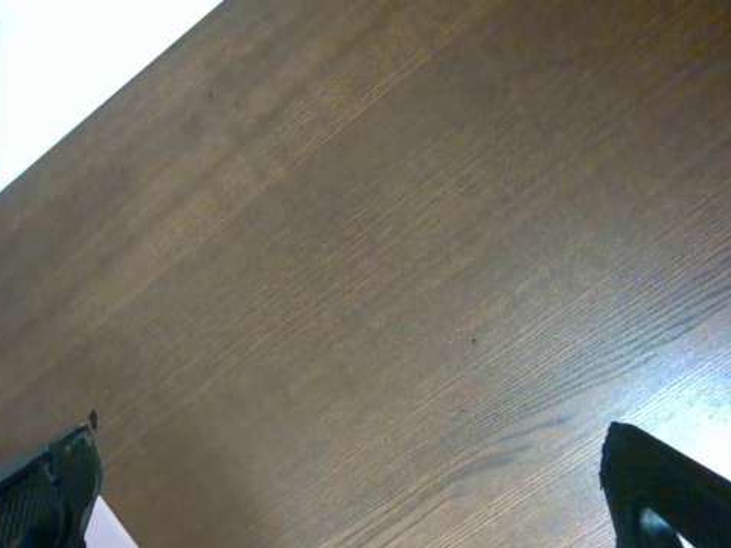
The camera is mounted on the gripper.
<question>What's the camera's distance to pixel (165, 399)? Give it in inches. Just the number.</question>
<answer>15.2</answer>
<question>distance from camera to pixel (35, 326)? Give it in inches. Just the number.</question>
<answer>15.6</answer>
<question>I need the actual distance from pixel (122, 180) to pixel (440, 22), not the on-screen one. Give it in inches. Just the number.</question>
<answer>11.1</answer>
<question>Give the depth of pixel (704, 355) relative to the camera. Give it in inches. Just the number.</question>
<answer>14.0</answer>
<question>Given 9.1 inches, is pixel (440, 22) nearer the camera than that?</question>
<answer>no</answer>
